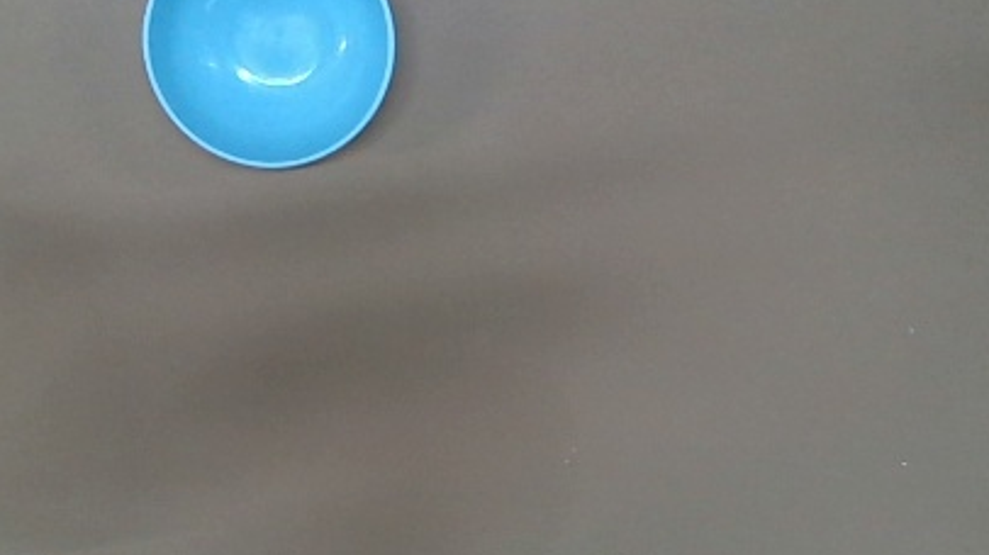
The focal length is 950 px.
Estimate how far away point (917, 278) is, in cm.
60.8
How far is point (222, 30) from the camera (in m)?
0.544
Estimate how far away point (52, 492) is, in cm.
63.5
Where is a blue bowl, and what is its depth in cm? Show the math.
Pixel: (269, 35)
Opposite edges: (144, 41), (393, 41)
Apparent size = 393 - 144 = 249 px
Physical size ≈ 13.6 cm
Depth = focal length · physical size / apparent size = 950 · 13.6 / 249 = 51.9 cm
